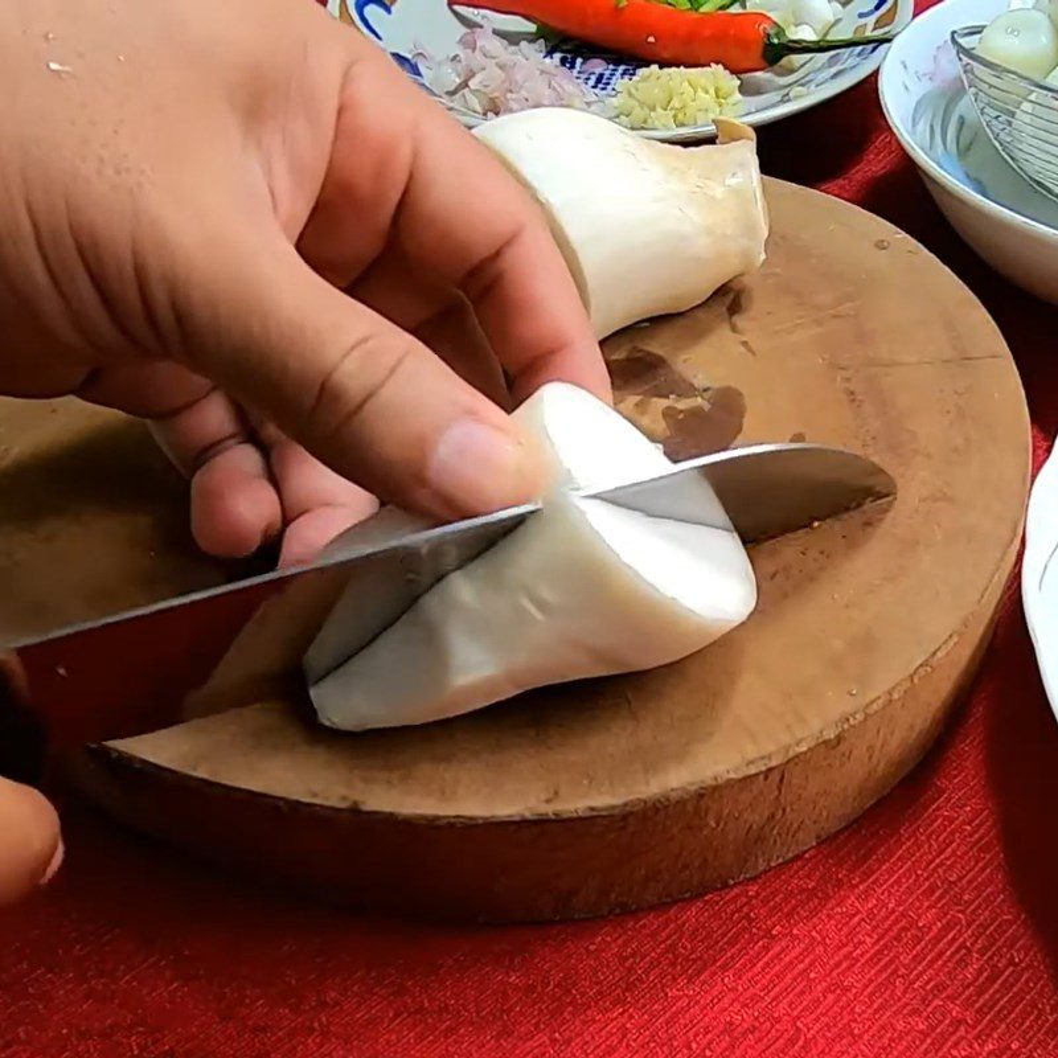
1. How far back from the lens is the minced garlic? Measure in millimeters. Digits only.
651
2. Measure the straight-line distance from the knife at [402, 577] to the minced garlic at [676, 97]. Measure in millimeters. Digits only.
281
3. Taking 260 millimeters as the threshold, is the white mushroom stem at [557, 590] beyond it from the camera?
yep
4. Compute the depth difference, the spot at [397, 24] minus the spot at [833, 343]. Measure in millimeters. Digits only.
212
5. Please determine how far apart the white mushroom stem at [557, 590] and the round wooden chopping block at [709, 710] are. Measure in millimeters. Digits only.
46
